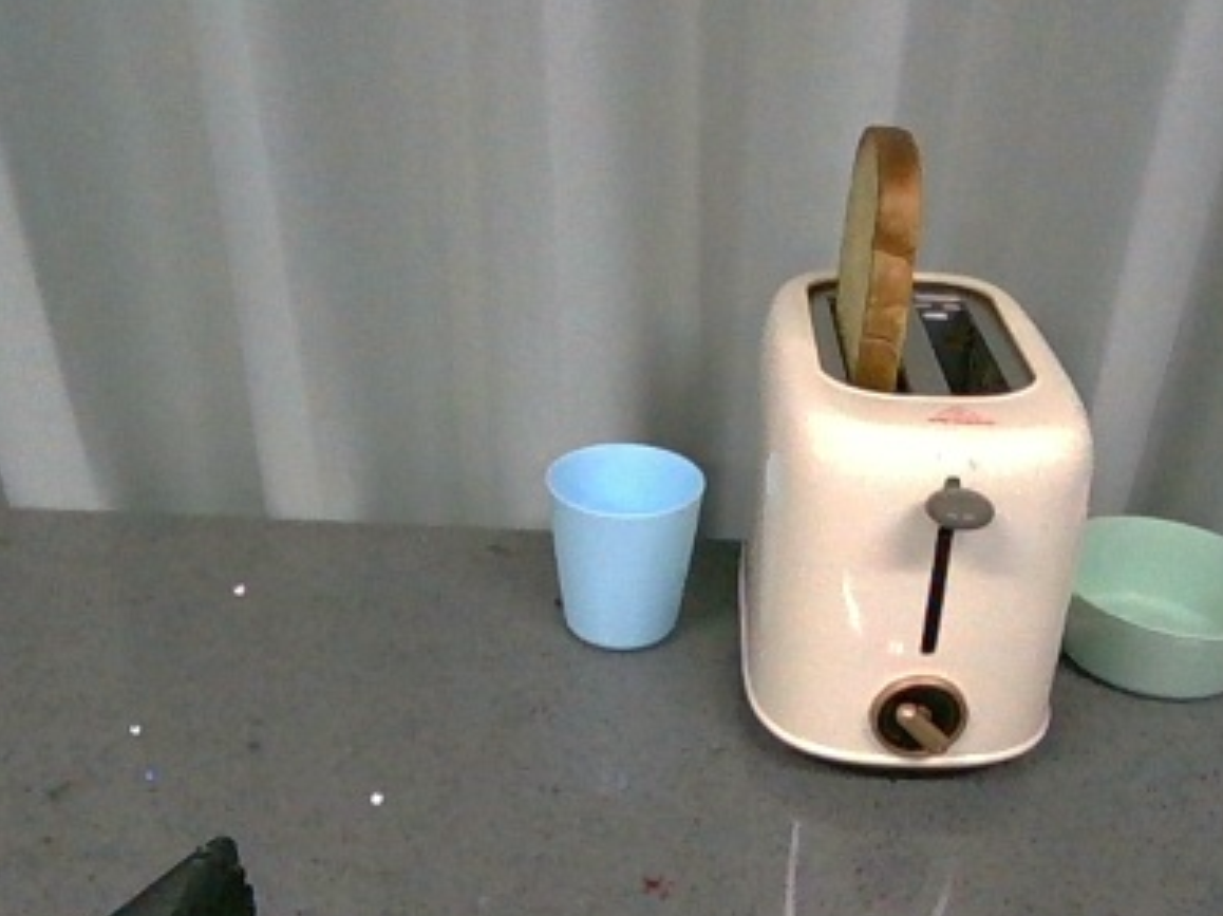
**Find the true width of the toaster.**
13.2 centimeters

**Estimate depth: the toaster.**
48.5 centimeters

